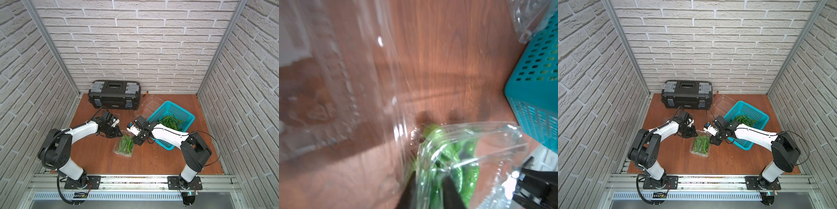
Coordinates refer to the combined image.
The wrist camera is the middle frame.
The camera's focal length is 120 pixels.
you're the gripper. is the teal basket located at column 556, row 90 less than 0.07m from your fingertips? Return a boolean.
false
